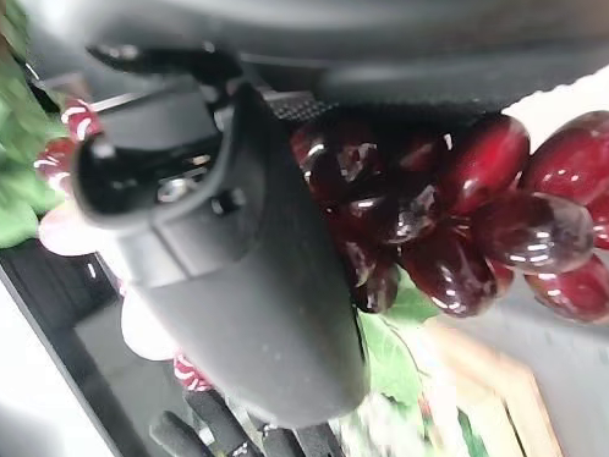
The camera is separated from the point at column 307, row 244 by 7.3 centimetres.
The point at column 363, row 376 sits 10.4 centimetres from the camera.
In camera coordinates, the point at column 388, row 73 has a depth of 5.7 centimetres.
